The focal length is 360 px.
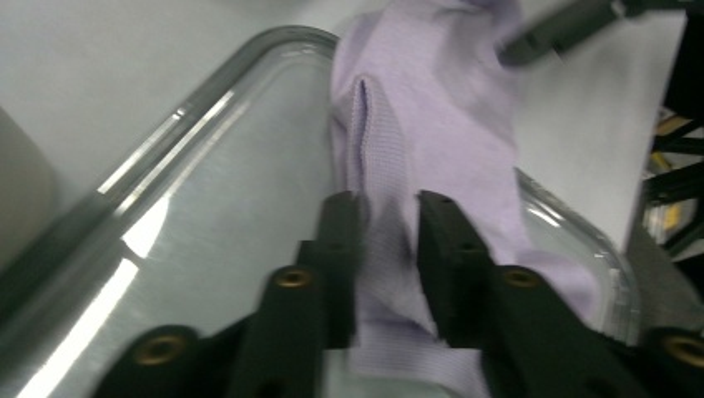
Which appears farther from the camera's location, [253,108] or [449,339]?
[253,108]

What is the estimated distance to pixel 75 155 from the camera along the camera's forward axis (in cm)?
11.3

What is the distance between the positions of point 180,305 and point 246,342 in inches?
2.66

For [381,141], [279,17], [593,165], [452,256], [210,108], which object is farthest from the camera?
[593,165]

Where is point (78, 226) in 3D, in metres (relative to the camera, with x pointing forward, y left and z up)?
(0.107, 0.082, -0.008)

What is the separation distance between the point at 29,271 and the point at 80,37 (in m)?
0.08

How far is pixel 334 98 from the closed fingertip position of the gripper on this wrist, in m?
0.06

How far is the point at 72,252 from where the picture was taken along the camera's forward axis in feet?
0.34

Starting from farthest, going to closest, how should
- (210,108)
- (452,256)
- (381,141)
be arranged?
(210,108), (381,141), (452,256)

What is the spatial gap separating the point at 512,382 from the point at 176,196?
0.11 metres

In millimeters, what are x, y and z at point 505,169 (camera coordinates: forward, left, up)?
(157, -67, 13)

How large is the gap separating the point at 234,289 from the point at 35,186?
61 mm

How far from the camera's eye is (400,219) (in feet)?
0.33

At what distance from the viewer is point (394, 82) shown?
0.459 ft

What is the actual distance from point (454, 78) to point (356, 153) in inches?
3.08

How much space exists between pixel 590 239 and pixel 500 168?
0.200ft

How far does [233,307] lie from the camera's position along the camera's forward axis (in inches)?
4.52

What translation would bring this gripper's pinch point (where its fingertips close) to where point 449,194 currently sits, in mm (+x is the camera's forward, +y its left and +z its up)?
(26, -28, 9)

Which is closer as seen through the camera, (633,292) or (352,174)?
(352,174)

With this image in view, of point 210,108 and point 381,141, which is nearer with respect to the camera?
point 381,141

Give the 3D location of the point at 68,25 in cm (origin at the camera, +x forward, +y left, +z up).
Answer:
(12.5, 9.9, 6.1)

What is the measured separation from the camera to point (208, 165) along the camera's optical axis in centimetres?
12.5

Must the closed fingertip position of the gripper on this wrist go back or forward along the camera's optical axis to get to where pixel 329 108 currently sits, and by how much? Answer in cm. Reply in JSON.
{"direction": "forward", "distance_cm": 3.2}

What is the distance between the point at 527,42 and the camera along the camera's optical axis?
0.470 feet

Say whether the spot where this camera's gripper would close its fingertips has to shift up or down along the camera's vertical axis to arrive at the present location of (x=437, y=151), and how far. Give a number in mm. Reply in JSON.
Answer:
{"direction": "up", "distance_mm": 26}

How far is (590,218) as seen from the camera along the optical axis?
0.18m

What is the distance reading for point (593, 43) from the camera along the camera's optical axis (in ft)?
0.73
